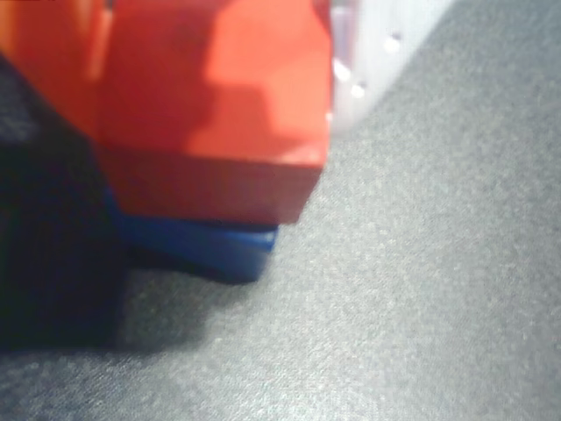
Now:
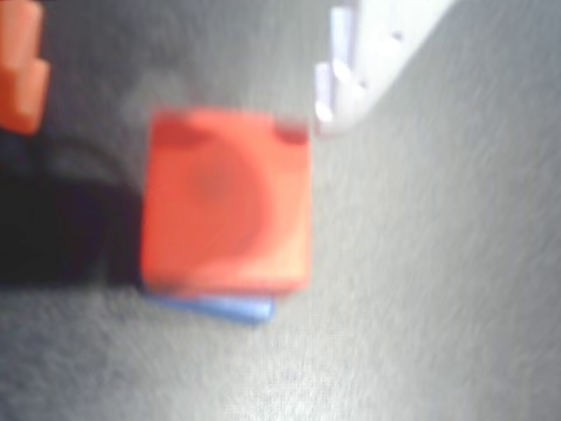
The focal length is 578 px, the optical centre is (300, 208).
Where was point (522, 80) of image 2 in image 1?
out of view
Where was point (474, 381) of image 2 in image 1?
out of view
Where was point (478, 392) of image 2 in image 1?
out of view
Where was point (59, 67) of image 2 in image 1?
out of view
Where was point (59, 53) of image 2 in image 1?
out of view
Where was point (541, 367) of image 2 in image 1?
out of view
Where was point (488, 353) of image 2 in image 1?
out of view
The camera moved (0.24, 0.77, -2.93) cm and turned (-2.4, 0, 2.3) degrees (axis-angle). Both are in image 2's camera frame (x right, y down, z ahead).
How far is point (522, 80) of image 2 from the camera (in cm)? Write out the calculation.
Match in image 1: out of view, so can't triangulate
Estimated depth ≈ 14.9 cm
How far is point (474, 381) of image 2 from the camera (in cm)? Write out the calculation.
Match in image 1: out of view, so can't triangulate
Estimated depth ≈ 12.6 cm
